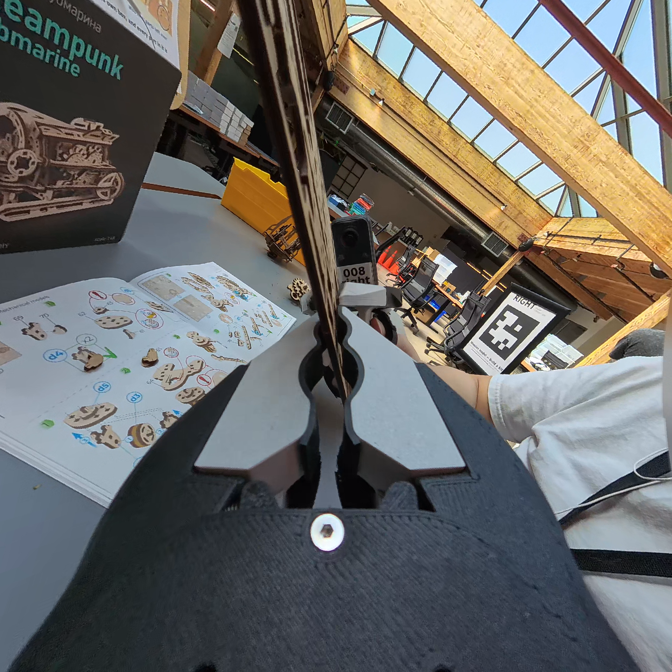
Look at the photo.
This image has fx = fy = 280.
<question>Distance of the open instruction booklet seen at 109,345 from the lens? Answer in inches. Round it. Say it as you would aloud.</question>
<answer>Seven inches</answer>
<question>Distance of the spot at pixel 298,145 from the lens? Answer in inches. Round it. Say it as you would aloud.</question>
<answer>Three inches</answer>
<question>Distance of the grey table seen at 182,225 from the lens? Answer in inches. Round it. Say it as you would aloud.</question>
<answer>Seventeen inches</answer>
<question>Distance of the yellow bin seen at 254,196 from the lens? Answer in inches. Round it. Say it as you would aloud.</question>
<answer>Twenty-five inches</answer>
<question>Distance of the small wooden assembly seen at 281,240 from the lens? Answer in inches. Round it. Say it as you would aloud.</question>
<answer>Twenty-two inches</answer>
